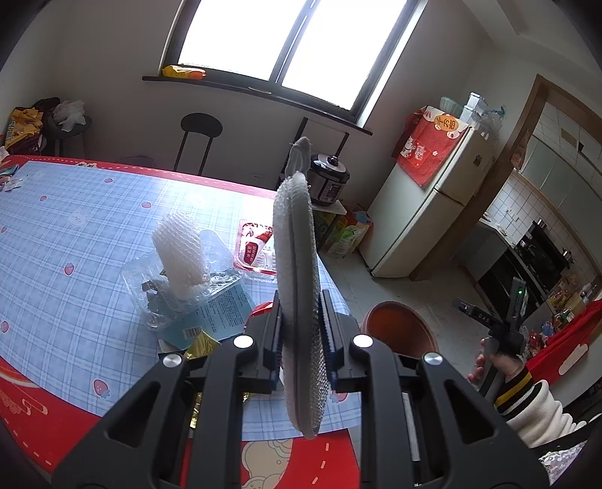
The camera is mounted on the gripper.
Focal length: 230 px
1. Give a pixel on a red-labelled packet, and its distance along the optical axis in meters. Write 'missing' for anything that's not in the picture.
(254, 250), 0.437 meters
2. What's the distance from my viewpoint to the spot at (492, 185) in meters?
Maybe 1.358 meters.
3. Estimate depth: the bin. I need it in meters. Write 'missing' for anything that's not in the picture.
I'd say 0.603 meters.
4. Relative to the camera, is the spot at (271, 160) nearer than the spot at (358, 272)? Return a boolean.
true
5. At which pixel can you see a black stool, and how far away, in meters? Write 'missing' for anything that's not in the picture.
(201, 125), 1.020 meters
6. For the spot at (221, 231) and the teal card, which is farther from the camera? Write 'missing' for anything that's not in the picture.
The spot at (221, 231) lies farther out.
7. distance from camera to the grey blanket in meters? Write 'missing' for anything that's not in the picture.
missing
